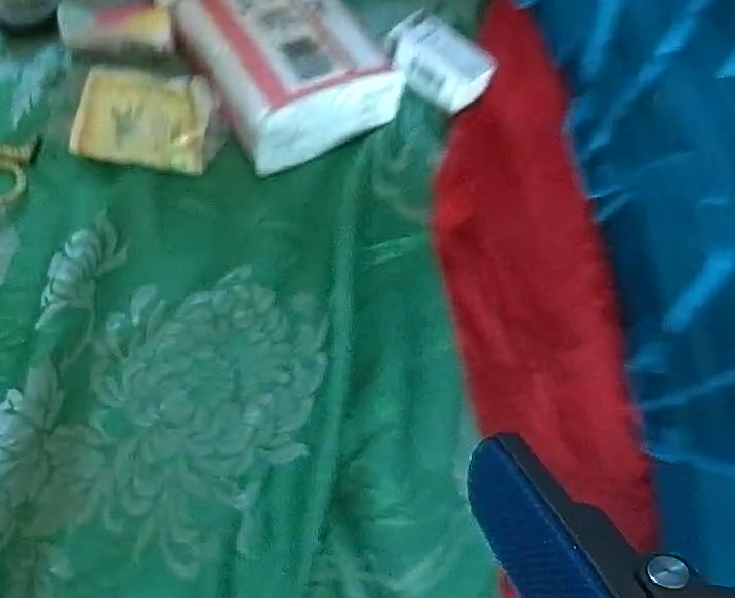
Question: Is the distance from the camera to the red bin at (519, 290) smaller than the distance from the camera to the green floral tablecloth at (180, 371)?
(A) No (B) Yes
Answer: (A) No

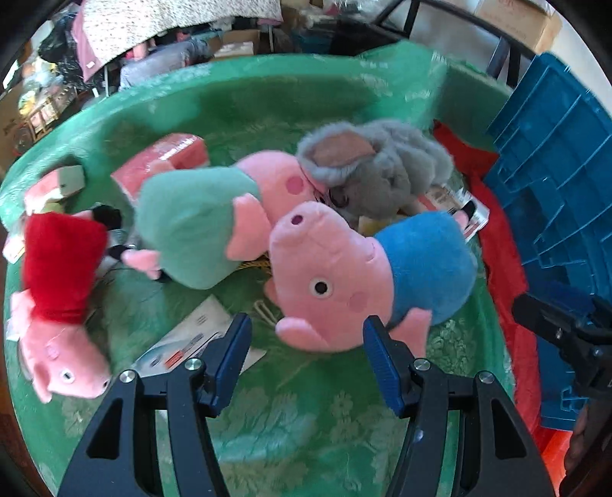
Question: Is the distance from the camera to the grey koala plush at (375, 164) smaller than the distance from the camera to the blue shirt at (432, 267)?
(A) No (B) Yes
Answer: (A) No

